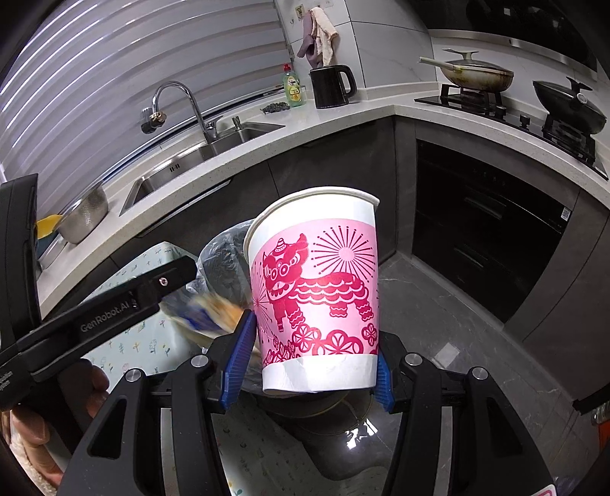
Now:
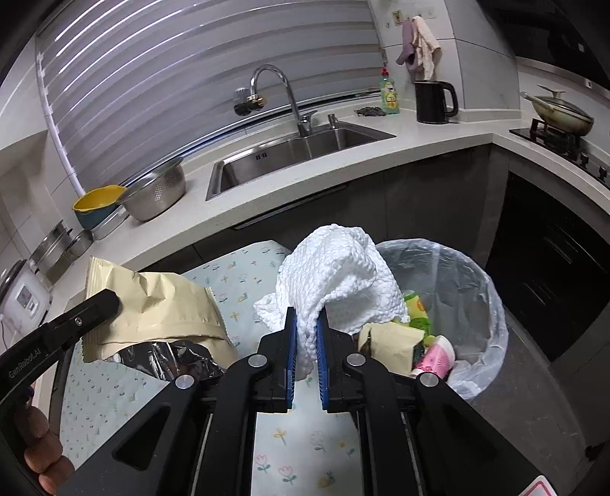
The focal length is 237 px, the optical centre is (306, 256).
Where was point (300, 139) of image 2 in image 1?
[208, 145]
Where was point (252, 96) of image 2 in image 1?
[153, 114]
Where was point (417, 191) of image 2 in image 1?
[311, 174]
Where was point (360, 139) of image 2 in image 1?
[257, 135]
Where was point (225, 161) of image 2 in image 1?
[143, 178]
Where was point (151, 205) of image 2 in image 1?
[82, 227]
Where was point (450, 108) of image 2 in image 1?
[348, 89]
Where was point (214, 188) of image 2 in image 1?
[128, 203]
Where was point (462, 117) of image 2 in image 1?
[363, 96]
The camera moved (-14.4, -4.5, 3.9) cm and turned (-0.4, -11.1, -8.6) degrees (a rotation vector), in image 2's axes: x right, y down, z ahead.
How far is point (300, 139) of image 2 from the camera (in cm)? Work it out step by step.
Match in image 1: (208, 145)
Lens distortion: too large to triangulate
Depth by eye ~ 86.8 cm
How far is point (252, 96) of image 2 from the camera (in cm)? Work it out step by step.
Match in image 1: (153, 114)
Lens distortion: too large to triangulate
Depth by eye ~ 57.8 cm
